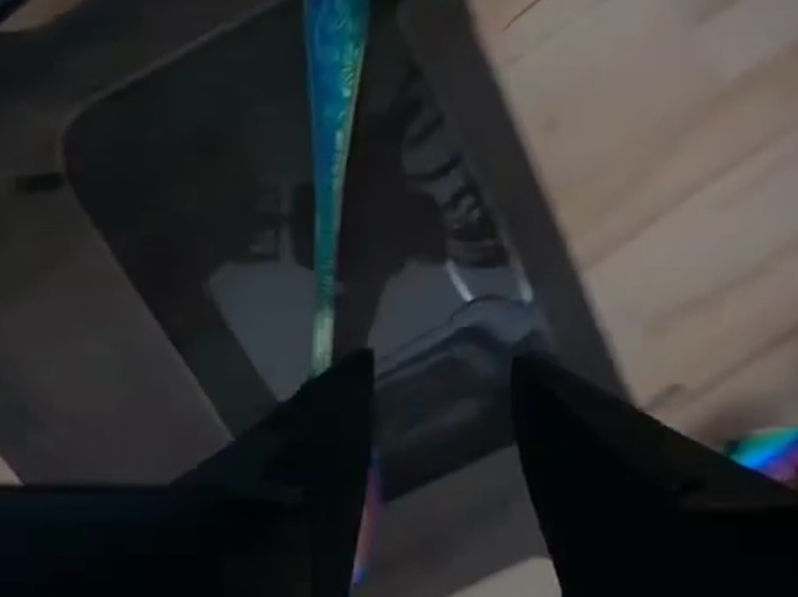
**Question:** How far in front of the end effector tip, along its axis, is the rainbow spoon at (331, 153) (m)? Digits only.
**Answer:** 0.092

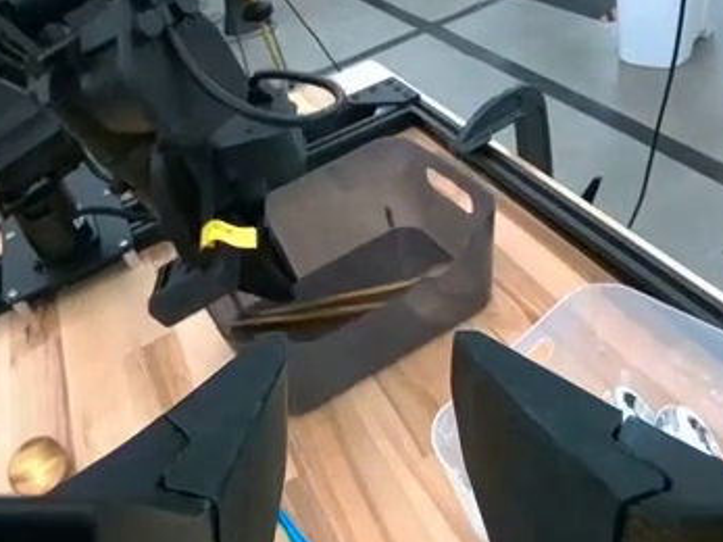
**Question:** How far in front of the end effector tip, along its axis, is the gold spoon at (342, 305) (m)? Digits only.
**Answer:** 0.344

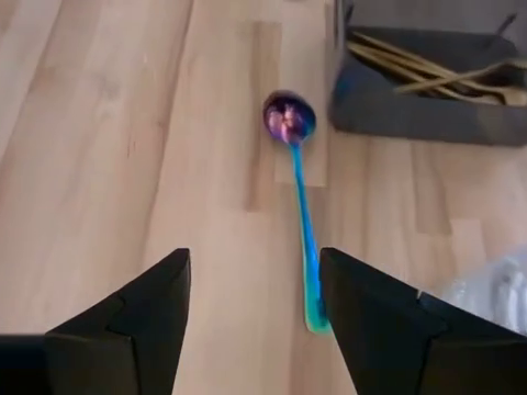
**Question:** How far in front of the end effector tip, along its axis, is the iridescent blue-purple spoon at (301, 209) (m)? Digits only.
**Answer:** 0.160

